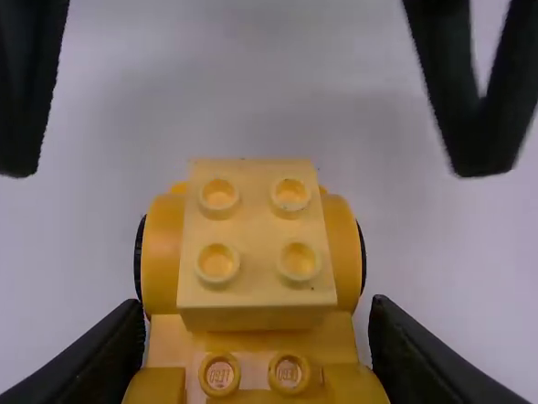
Q1. For the fingers to point straight at the pale studded block at (257,285), how much horizontal and vertical travel is needed? (Unit: centimetres)
A1. Slide 0 centimetres to the right and 2 centimetres up.

Q2. What distance separates the pale studded block at (257,285) from the camera? (Unit: centimetres)
A2. Roughly 7 centimetres from the viewpoint.

